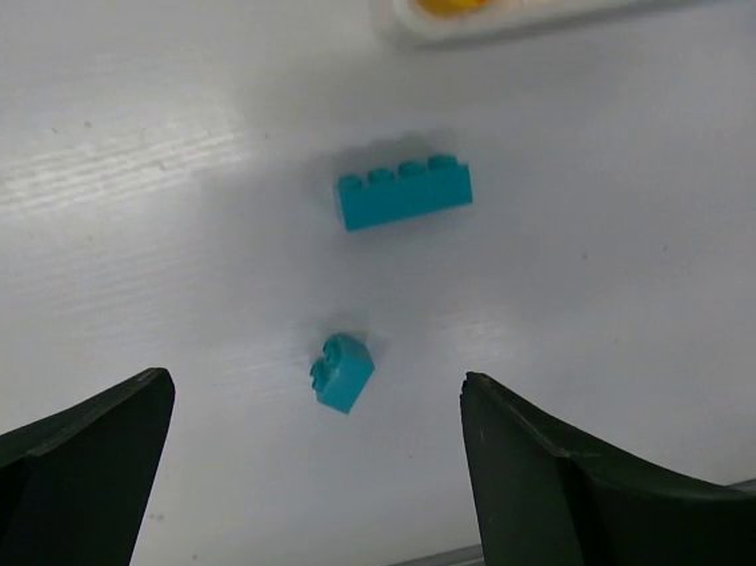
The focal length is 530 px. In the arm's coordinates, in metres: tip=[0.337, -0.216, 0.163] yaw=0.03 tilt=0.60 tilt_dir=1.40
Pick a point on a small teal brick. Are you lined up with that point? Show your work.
Small teal brick: pixel (387, 196)
Where the gripper would land if lowered vertically: (284, 277)
Gap right in the image ~ 0.047 m
Gap up in the image ~ 0.046 m
Image right, in the arm's axes = (cos(yaw), sin(yaw)) = (cos(0.03), sin(0.03)) = (1.000, 0.030)
Image up, in the arm's axes = (-sin(yaw), cos(yaw)) = (-0.030, 1.000)
Move = gap right * image right + gap up * image up = 0.047 * (1.000, 0.030) + 0.046 * (-0.030, 1.000) = (0.046, 0.047) m
Target = tip + move = (0.337, -0.216) + (0.046, 0.047) = (0.383, -0.169) m
Length of the move = sqrt(0.046**2 + 0.047**2) = 0.066 m
Lined up (within 0.02 m)? 0.066 >= 0.02, so no
